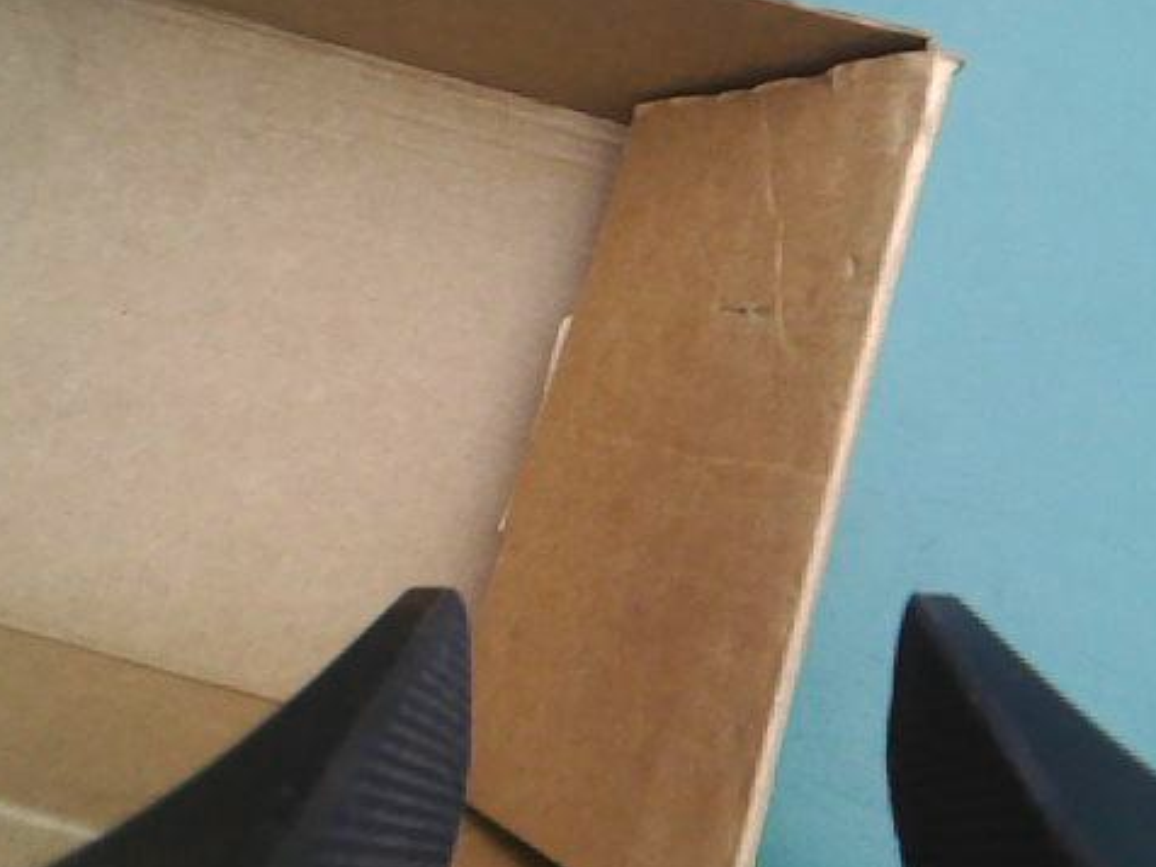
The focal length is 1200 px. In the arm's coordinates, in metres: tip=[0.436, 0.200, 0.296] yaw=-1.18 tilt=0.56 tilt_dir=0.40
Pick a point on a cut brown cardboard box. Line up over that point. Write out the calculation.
Cut brown cardboard box: at (273, 151)
Going straight down, the gripper lands at: (669, 632)
Error right in the image ≈ -0.111 m
Error up in the image ≈ 0.127 m
Image right, in the arm's axes = (cos(yaw), sin(yaw)) = (cos(-1.18), sin(-1.18)) = (0.381, -0.925)
Image up, in the arm's axes = (-sin(yaw), cos(yaw)) = (0.925, 0.381)
Move = error right · image right + error up · image up = -0.111 · (0.381, -0.925) + 0.127 · (0.925, 0.381) = (0.075, 0.151) m
Goal = tip + move = (0.436, 0.200) + (0.075, 0.151) = (0.511, 0.351) m
Distance to move = √(0.075² + 0.151²) = 0.169 m
Lined up before the move (within 0.02 m)? 0.169 ≥ 0.02, so no
